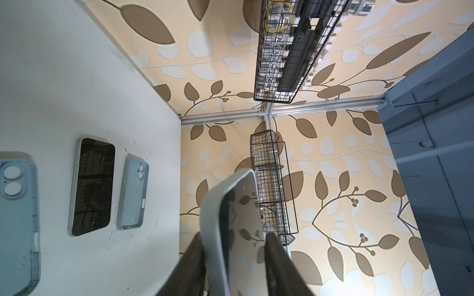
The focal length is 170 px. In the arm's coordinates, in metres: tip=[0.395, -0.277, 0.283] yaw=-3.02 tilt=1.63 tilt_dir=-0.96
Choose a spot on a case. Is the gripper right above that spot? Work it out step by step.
Case: pixel (213, 217)
Where the gripper would land: left of the image
Error right in the image ~ -0.021 m (measured parallel to the ground, though from here the point appears right of the landing spot)
Error up in the image ~ -0.015 m
Image right, in the arm's axes = (cos(yaw), sin(yaw)) = (cos(-3.02), sin(-3.02)) = (-0.993, -0.121)
Image up, in the arm's axes = (-sin(yaw), cos(yaw)) = (0.121, -0.993)
Move = error right * image right + error up * image up = -0.021 * (-0.993, -0.121) + (-0.015) * (0.121, -0.993) = (0.019, 0.017) m
Goal = tip + move = (0.395, -0.277) + (0.019, 0.017) = (0.414, -0.260) m
Length of the move = sqrt(0.019**2 + 0.017**2) = 0.025 m
Lined up (within 0.02 m)? 0.025 >= 0.02, so no
